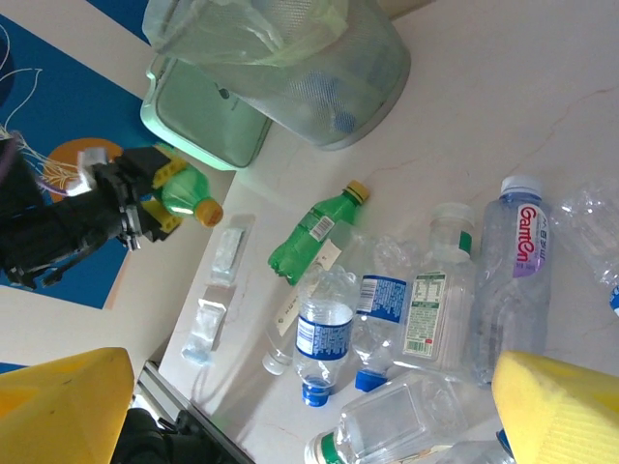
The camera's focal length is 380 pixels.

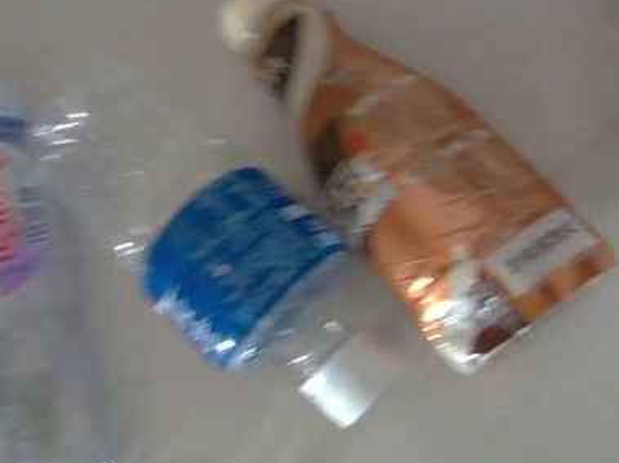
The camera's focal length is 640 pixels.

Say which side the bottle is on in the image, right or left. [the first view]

Right

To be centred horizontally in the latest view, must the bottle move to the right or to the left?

Right

